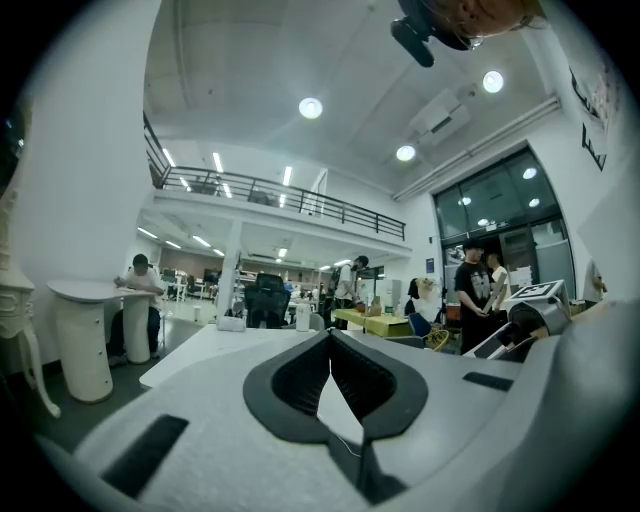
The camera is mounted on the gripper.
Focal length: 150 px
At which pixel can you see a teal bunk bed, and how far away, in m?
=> I don't see a teal bunk bed.
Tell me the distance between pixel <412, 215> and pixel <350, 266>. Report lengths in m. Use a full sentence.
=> Pixel <412, 215> and pixel <350, 266> sit about 4.11 m from each other.
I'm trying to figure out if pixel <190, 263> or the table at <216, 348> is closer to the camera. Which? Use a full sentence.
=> Of the table at <216, 348> and pixel <190, 263>, the one nearer the lens is the table at <216, 348>.
